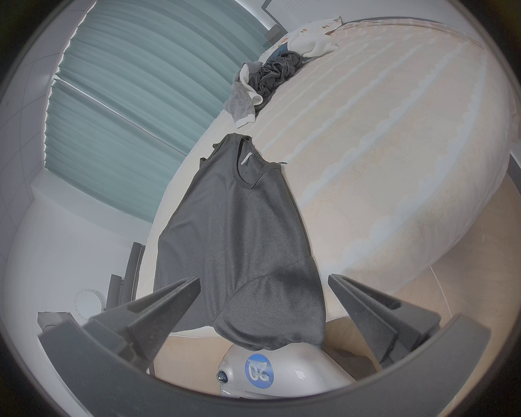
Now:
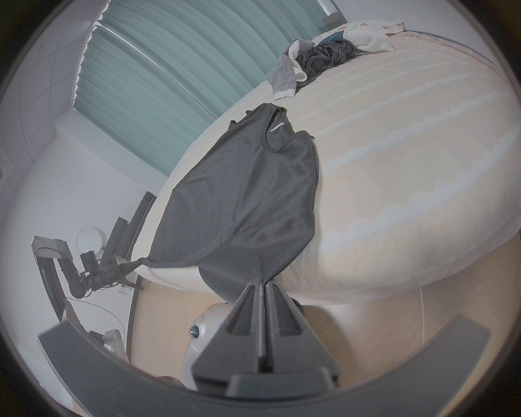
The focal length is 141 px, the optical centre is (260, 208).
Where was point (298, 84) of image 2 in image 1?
[256, 107]
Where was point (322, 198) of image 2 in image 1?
[310, 228]
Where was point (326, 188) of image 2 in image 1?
[312, 217]
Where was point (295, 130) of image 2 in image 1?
[265, 159]
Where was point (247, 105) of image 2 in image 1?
[213, 138]
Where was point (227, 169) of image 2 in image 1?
[208, 211]
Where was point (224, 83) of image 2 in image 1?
[186, 120]
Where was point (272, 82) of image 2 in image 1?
[231, 111]
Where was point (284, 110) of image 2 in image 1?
[249, 138]
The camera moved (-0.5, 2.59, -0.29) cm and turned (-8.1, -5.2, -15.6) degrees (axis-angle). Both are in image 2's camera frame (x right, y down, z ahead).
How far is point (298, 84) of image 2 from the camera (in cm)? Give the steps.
Match in image 1: (256, 107)
Lens distortion: too large to triangulate
Depth ~ 32.5 cm
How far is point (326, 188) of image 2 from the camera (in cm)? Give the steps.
Match in image 1: (312, 217)
Lens distortion: small
Corrected for the turn = (312, 217) rotated by (8.1, 5.2, 15.6) degrees = (325, 213)
Shift in y = 213 - 188 = 25 px
Pixels from centre = 213 - 208 = 5 px
Depth = (focal length * move down - pixels from centre * move ahead) / shift = (141 * 2.59 - 5 * (-0.29)) / 25 = (365.19 - (-1.45)) / 25 = 366.64 / 25 = 14.7 cm
